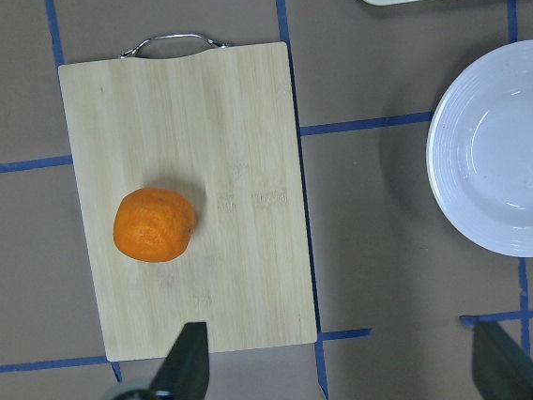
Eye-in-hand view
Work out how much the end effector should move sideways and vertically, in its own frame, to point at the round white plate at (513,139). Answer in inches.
8.3 in to the right, 2.4 in up
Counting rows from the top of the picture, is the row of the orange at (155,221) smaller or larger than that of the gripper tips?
smaller
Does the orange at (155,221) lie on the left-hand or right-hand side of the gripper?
left
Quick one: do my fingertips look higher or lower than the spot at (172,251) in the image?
lower
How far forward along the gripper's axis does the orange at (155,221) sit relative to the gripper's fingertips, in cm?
24.5 cm
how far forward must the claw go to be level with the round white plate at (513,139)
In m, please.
0.316 m
